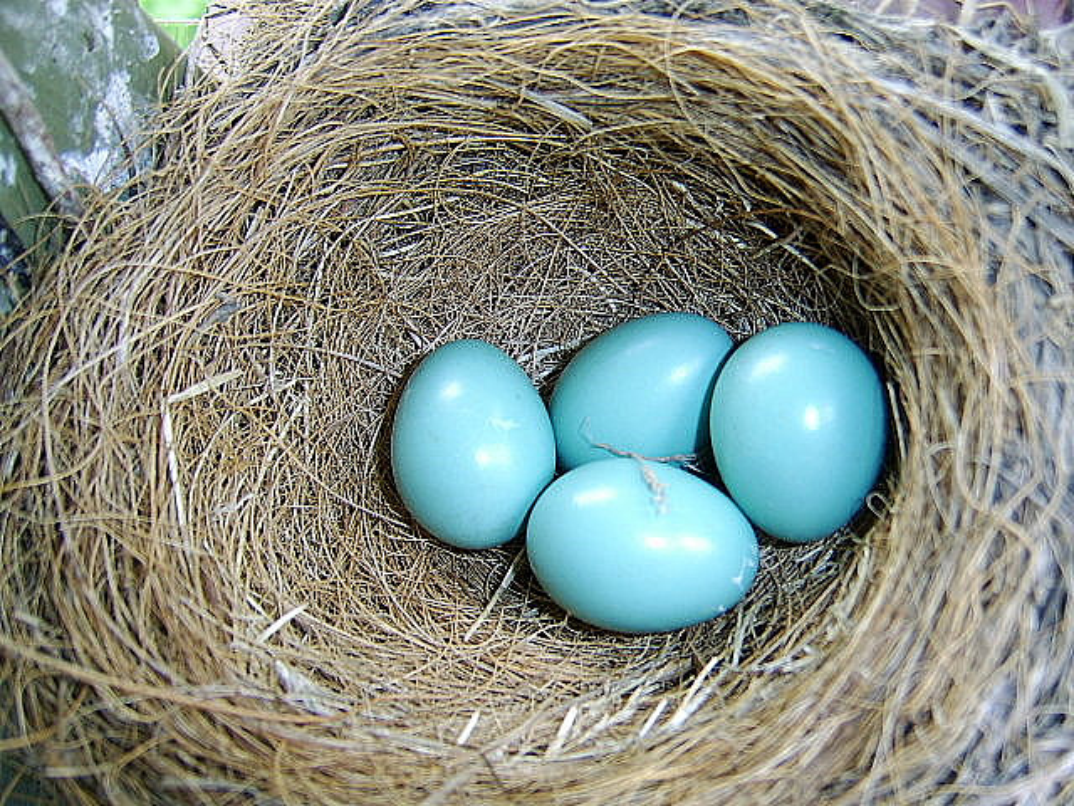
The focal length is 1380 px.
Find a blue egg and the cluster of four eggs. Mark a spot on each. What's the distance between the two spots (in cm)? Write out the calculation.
Blue egg: pixel (640, 546), depth ~ 16.5 cm
Cluster of four eggs: pixel (636, 460), depth ~ 17.5 cm
Offset in the image plane ~ 1.0 cm
Depth offset = 17.5 - 16.5 = 1.0 cm
Straight-line distance = sqrt(offset in the image plane**2 + depth offset**2) = sqrt(1.0**2 + 1.0**2) = 1.4 cm
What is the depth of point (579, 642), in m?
0.18
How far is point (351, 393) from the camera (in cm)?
19.1
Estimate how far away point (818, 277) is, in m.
0.18
